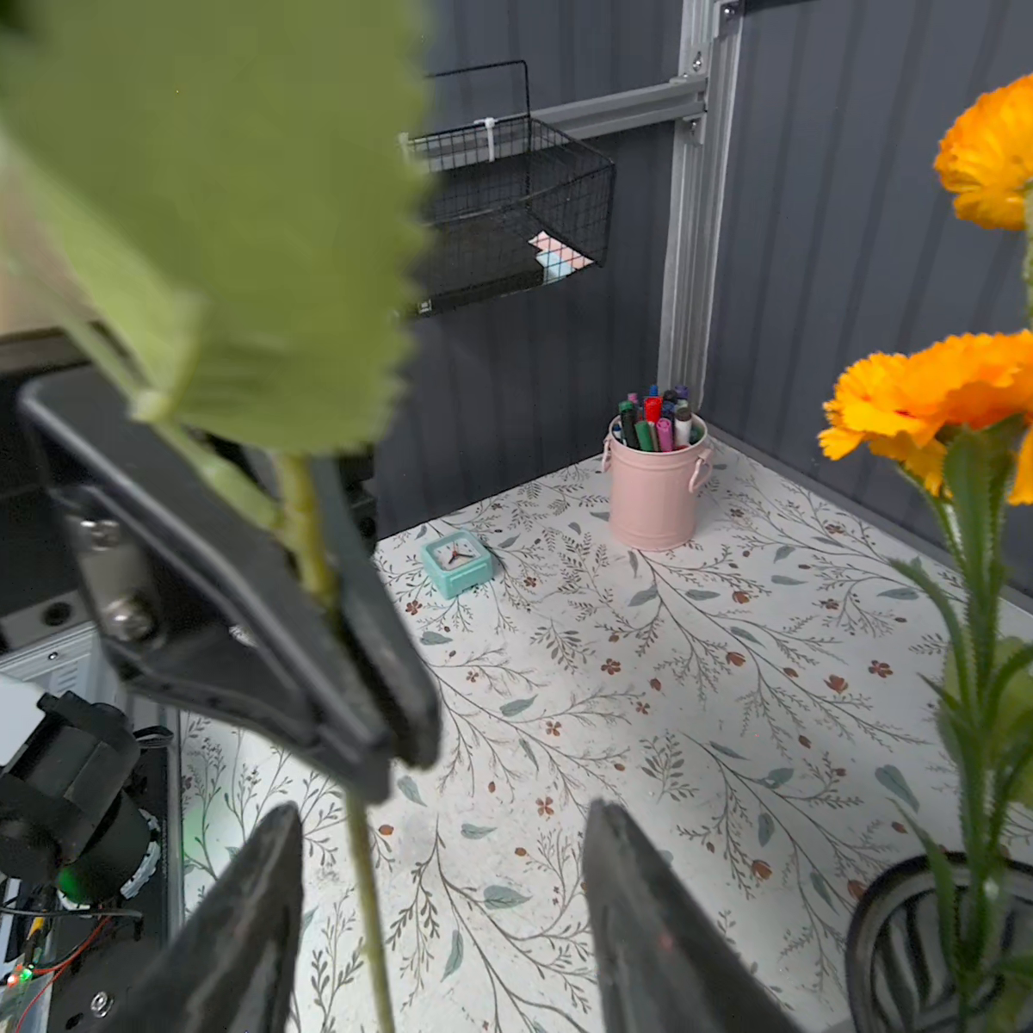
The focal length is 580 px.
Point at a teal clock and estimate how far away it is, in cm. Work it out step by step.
Pixel: (458, 558)
Endpoints: (427, 577), (487, 547)
Apparent size = √((487 - 427)² + (577 - 547)²) = 67 px
True size ≈ 7.2 cm
Distance from the camera = focal length × true size / apparent size = 580 × 7.2 / 67 = 62.3 cm
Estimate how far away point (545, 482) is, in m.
0.766
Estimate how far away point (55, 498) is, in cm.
10.5
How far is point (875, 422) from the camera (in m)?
0.176
